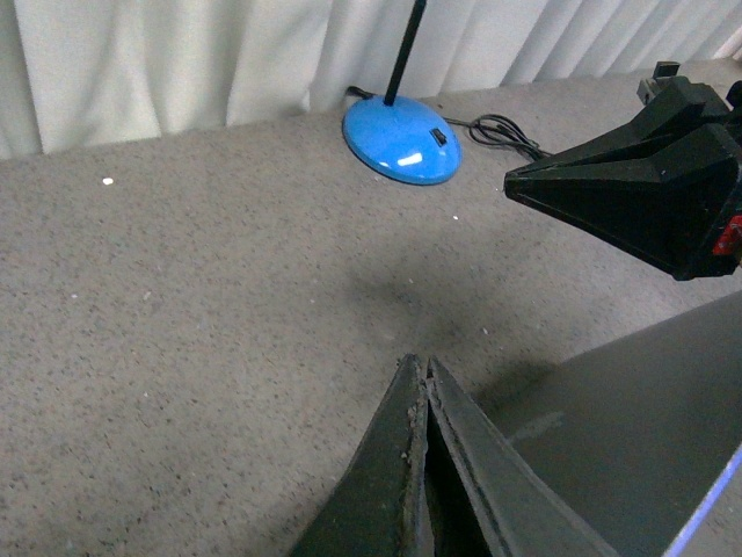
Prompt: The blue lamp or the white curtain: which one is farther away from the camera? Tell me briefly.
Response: Probably the blue lamp.

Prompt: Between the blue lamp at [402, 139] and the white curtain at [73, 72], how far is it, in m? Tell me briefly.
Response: Roughly 0.296 m.

